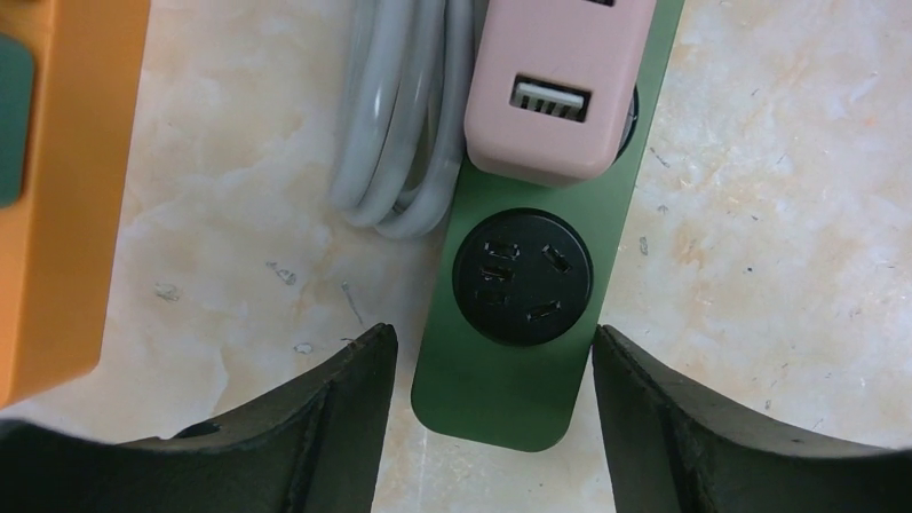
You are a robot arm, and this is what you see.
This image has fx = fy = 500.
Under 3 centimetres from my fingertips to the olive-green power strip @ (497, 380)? Yes.
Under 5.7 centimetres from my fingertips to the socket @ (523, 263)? Yes.
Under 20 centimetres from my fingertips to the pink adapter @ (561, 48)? Yes.
